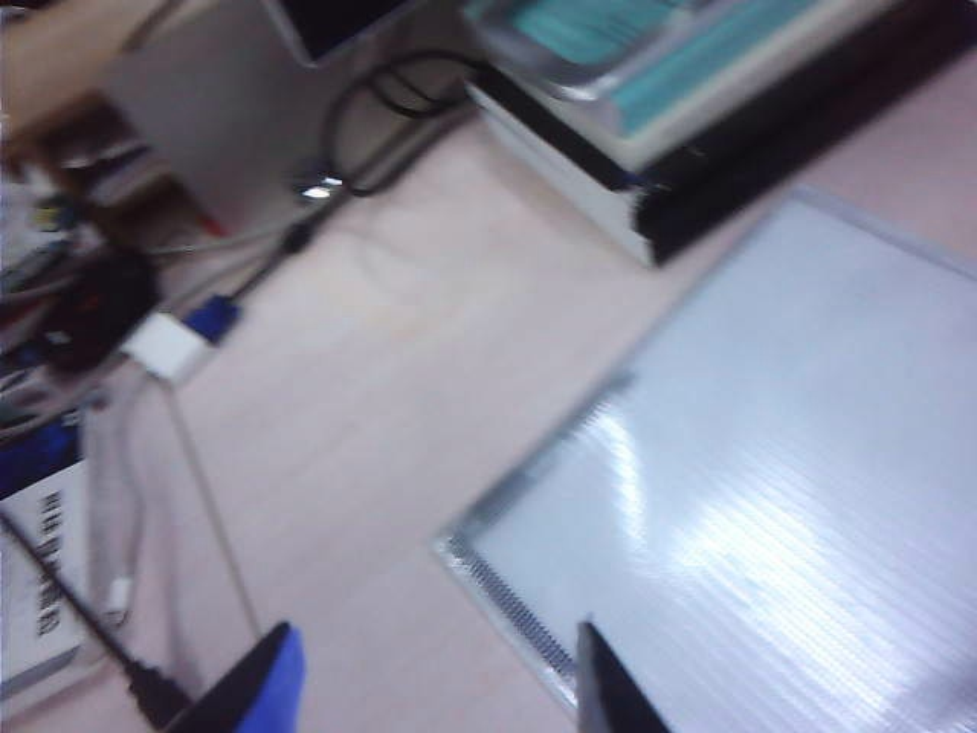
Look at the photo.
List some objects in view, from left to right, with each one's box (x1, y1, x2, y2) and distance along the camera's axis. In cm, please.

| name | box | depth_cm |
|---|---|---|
| black cable | [0, 509, 192, 730] | 36.1 |
| black cable | [322, 49, 482, 197] | 58.0 |
| clear plastic sheet | [437, 191, 977, 733] | 34.1 |
| teal plastic container | [508, 0, 823, 136] | 44.1 |

